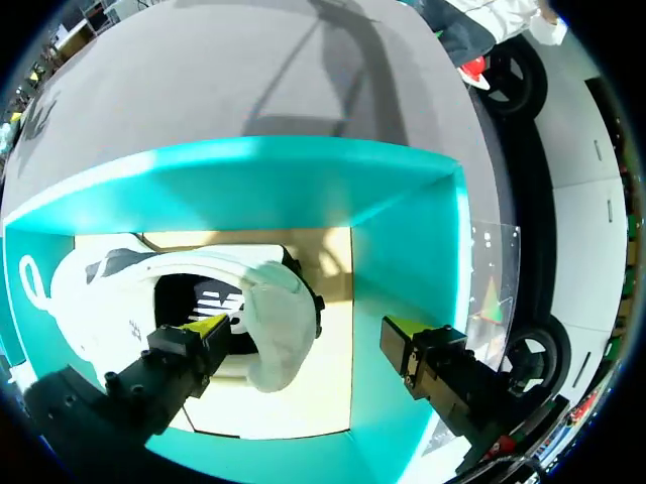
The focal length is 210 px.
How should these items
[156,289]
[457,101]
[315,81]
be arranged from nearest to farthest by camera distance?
[156,289] < [315,81] < [457,101]

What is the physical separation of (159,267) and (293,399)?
0.201m

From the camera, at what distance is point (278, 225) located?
17.6cm

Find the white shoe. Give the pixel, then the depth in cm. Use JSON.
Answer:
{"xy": [278, 339], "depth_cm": 7.6}

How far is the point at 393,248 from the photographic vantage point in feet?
0.423

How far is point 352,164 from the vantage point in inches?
2.67

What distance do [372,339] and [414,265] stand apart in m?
0.084

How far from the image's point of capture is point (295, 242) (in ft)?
0.633

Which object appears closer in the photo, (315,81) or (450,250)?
(450,250)

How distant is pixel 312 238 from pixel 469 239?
0.140 m

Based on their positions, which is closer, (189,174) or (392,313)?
(189,174)

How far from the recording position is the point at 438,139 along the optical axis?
0.765 ft

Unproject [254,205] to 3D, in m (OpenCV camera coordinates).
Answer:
(-0.033, -0.019, 0.110)

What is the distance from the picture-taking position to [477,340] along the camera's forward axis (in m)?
0.245

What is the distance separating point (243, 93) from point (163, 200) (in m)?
0.182

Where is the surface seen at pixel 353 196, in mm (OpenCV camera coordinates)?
(19, -23, 105)

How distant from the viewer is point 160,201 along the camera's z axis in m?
0.084

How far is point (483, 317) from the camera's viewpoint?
0.247m
